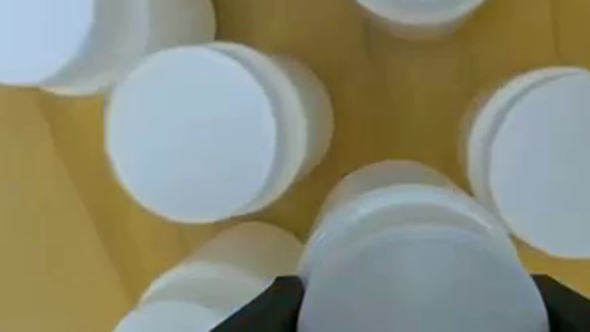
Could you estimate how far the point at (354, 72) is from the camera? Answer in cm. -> 19.6
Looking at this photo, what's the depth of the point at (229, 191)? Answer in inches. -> 5.2
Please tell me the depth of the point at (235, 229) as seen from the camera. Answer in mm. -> 198
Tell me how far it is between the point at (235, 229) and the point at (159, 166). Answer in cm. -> 6.8
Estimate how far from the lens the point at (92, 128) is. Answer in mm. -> 214
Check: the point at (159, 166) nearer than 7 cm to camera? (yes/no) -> no
